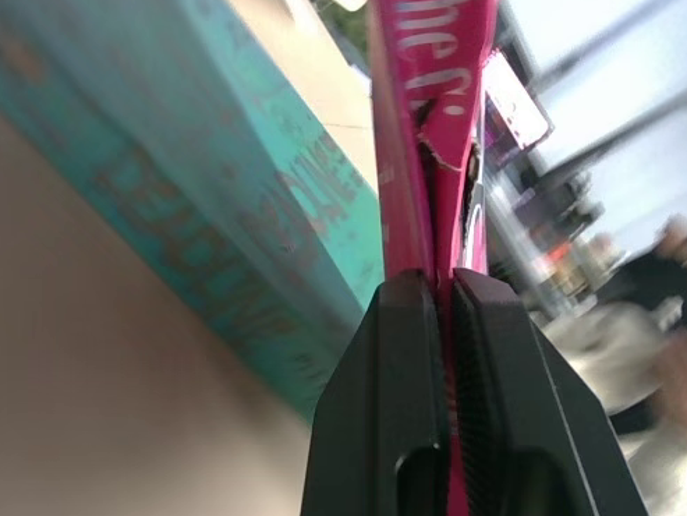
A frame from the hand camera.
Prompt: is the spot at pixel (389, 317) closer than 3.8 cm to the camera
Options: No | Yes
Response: No

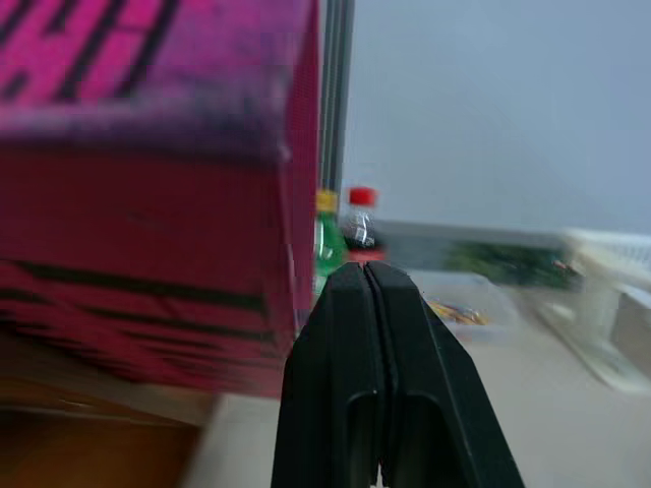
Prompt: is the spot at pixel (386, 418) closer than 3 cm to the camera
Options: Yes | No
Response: No

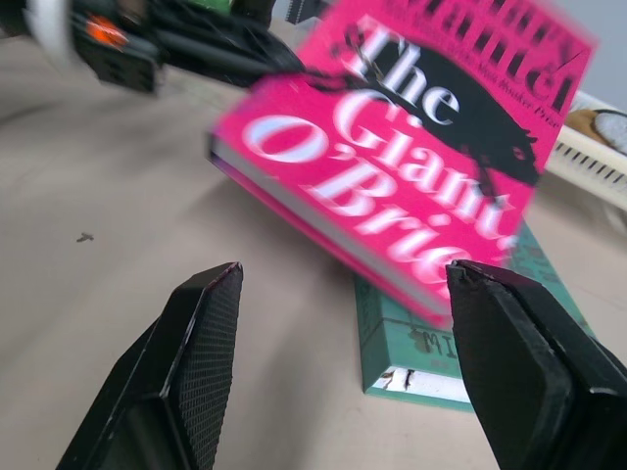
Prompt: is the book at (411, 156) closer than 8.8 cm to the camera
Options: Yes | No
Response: No

